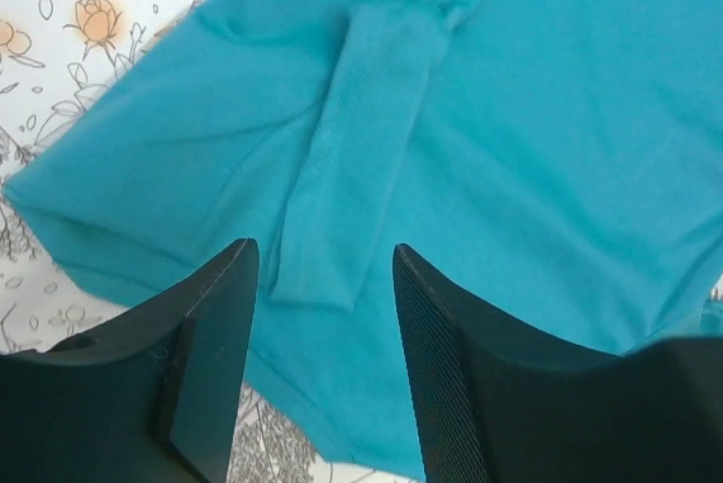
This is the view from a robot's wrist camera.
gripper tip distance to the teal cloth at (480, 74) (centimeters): 15.5
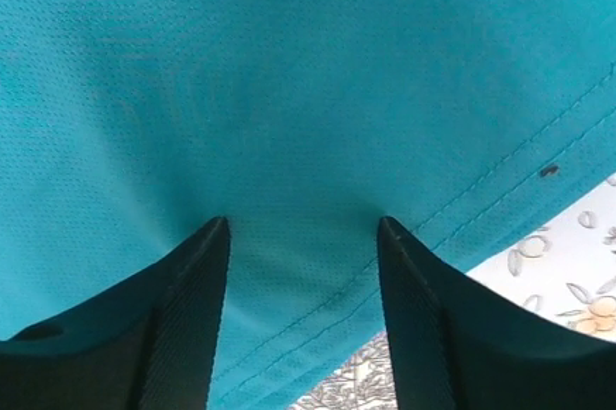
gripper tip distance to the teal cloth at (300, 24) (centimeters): 5.5
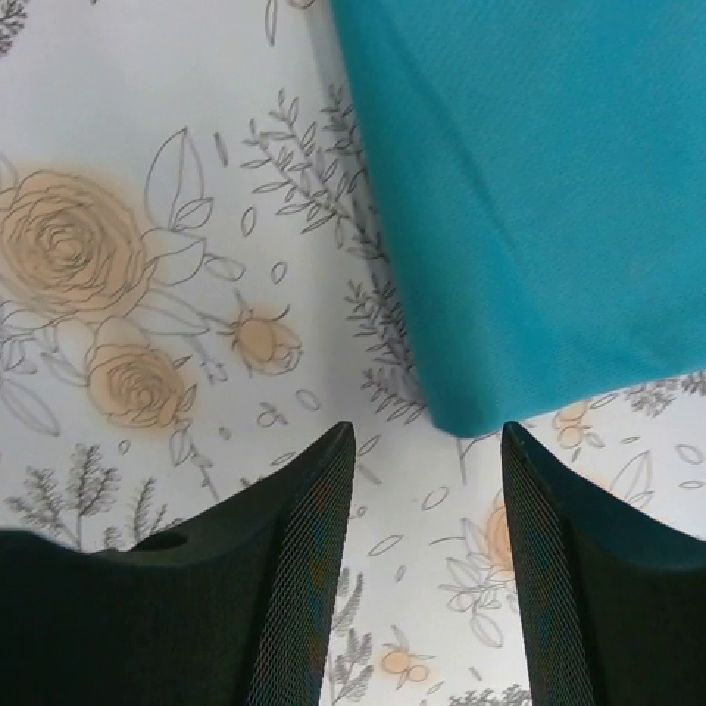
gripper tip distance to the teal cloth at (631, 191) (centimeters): 8.7
